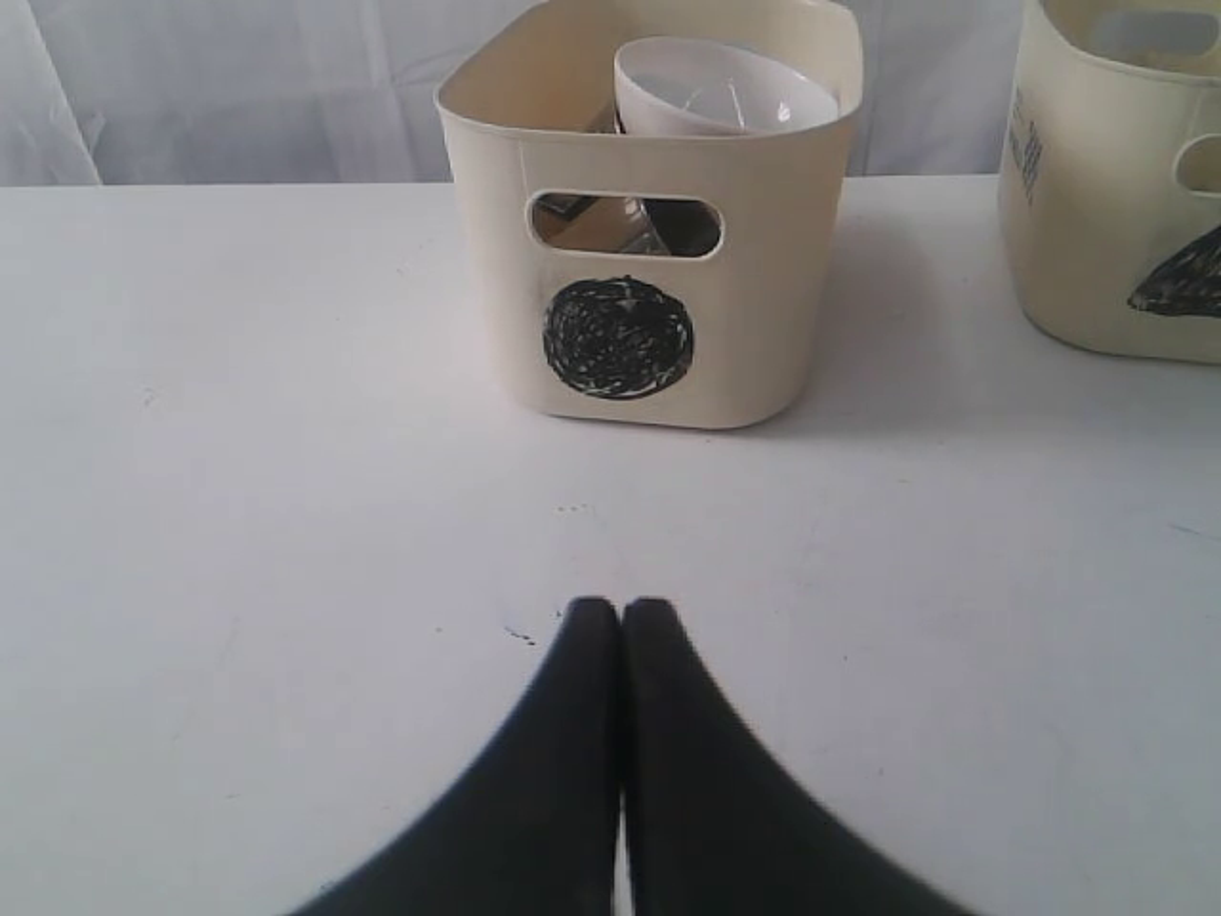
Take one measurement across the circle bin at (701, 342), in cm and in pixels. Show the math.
Physical size ≈ 15.4 cm
Edges: (462, 214), (834, 214)
Apparent size = 834 - 462 = 372 px
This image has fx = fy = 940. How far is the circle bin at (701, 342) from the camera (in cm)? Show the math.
Depth = focal length · physical size / apparent size = 940 · 15.4 / 372 = 38.9 cm
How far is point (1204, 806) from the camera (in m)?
0.28
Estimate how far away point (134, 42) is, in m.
0.71
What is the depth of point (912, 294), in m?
0.55
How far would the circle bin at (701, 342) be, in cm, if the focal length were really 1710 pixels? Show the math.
Depth = focal length · physical size / apparent size = 1710 · 15.4 / 372 = 70.8 cm
